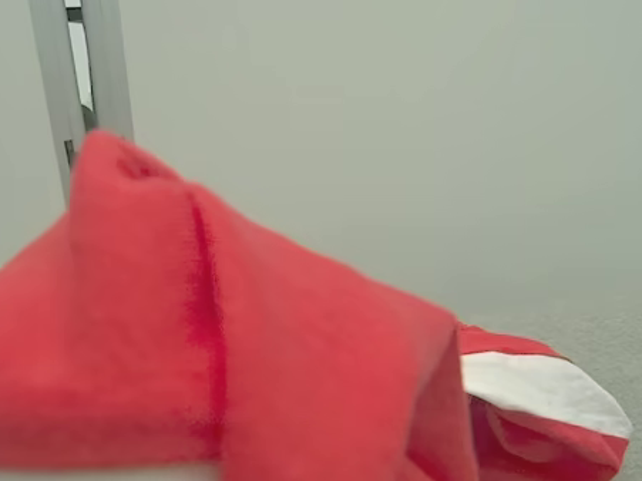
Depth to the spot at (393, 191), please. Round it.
about 91 cm
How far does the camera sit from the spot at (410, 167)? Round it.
about 91 cm
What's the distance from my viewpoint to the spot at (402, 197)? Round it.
about 92 cm
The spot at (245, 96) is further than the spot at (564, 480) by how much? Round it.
about 45 cm
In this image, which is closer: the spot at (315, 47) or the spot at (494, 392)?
the spot at (494, 392)
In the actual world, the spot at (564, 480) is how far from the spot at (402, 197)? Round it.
about 60 cm
